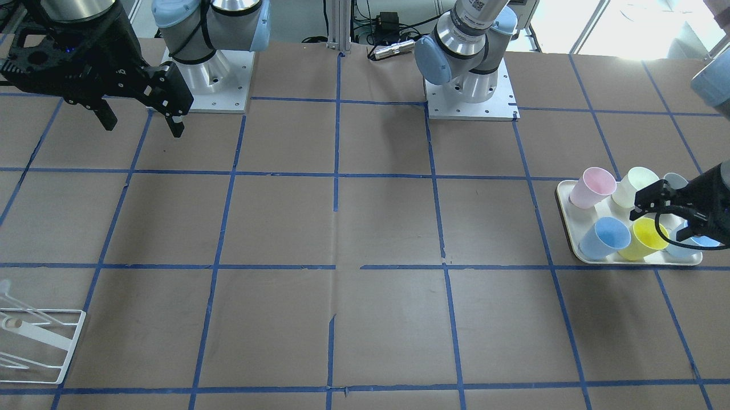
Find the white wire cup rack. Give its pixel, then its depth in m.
(49, 338), 0.691 m
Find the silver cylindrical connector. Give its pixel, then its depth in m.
(396, 48), 1.176 m
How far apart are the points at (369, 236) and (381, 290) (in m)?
0.127
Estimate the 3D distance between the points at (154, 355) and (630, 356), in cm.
92.1
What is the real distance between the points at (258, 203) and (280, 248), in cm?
12.8
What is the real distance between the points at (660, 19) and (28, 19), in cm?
354.7
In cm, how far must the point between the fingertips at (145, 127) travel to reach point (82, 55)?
14.1
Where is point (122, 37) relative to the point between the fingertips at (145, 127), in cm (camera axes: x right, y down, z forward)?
4.4, -6.9, -12.1
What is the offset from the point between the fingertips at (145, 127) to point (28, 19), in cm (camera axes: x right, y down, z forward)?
-1.7, -6.8, -16.4
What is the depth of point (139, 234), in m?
0.868
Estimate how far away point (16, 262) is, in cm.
82.1
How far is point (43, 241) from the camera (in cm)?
84.8
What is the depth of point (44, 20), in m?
0.354
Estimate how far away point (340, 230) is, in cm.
89.8
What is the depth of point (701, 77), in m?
0.533
